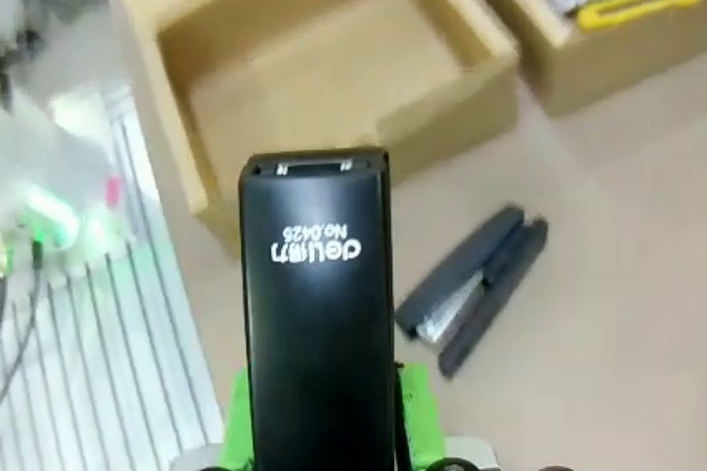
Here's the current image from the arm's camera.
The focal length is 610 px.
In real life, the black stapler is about 0.11 m long.
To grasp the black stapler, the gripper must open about 0.05 m.
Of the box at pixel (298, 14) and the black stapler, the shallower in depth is the black stapler.
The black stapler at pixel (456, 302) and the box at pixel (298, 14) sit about 0.29 m from each other.
